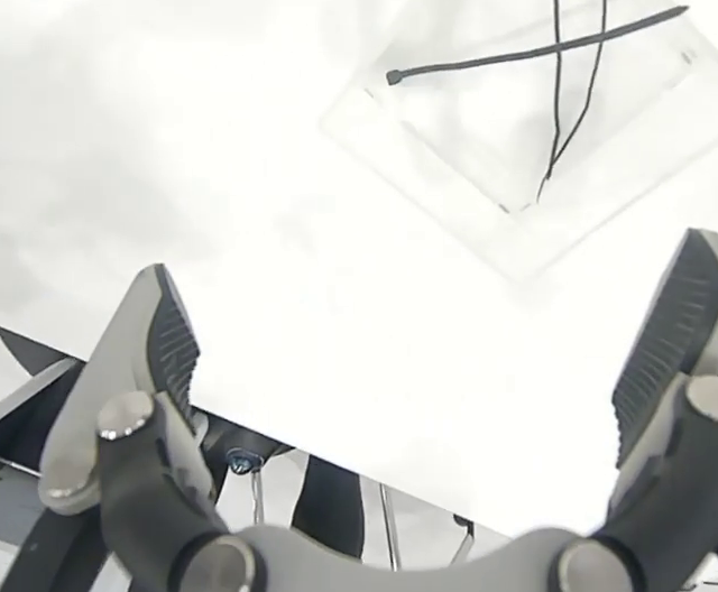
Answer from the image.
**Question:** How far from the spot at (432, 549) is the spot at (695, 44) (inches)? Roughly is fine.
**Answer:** 71 inches.

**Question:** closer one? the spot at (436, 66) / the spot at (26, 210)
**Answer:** The spot at (436, 66).

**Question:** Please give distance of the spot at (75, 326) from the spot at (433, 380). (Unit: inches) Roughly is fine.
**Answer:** 8 inches.

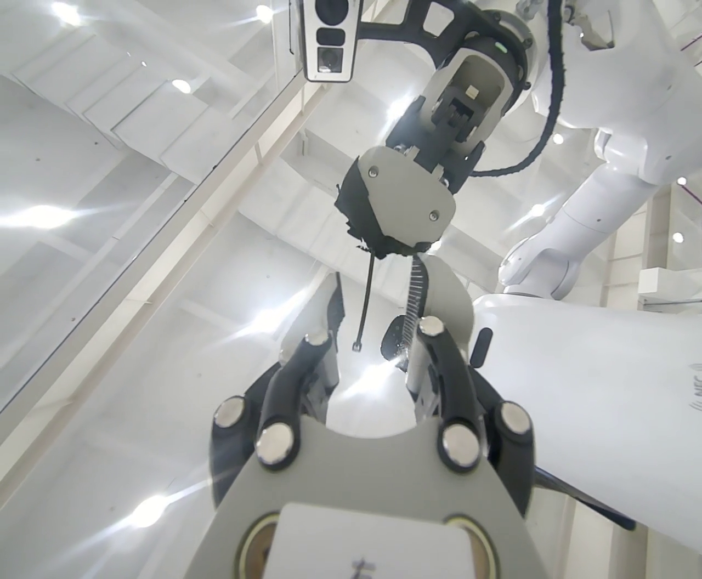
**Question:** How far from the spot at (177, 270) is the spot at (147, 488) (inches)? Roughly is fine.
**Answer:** 135 inches.

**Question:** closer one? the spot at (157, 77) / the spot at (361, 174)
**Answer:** The spot at (361, 174).

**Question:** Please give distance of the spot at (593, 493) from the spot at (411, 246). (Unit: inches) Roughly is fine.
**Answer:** 14 inches.

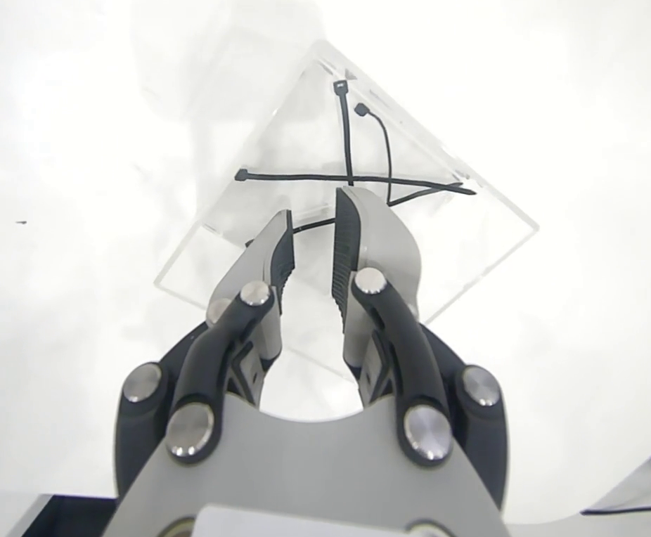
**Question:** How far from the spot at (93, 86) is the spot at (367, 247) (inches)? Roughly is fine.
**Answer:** 4 inches.

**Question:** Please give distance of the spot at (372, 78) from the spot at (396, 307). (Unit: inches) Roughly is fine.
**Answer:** 3 inches.

